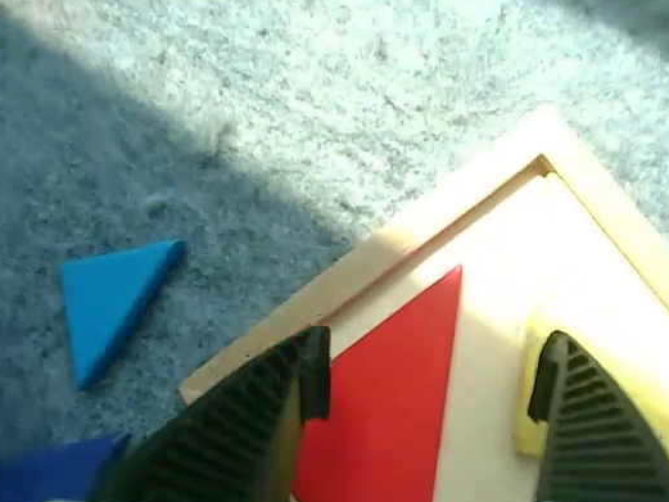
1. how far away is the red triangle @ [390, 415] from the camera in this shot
around 15.0 centimetres
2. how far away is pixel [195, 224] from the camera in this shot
around 16.6 centimetres
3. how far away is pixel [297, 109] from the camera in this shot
around 16.5 centimetres
